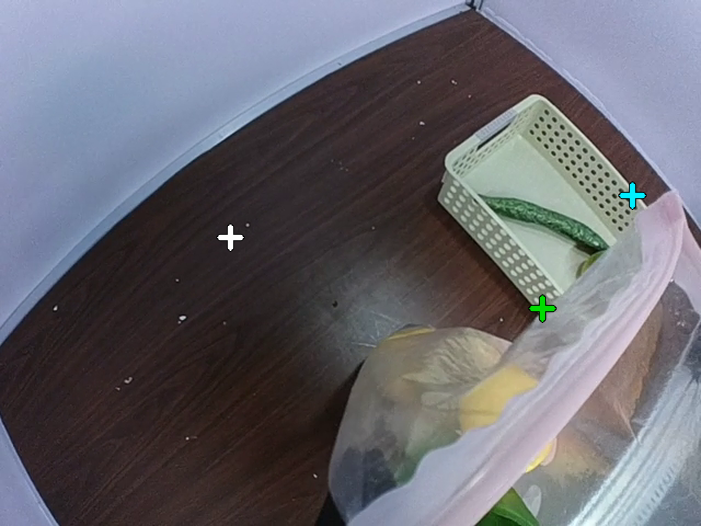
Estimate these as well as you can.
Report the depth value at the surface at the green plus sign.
406 millimeters.
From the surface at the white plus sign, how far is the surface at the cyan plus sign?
528 millimeters.
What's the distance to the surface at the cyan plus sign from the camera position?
392 millimeters.
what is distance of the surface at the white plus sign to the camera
433 millimeters.
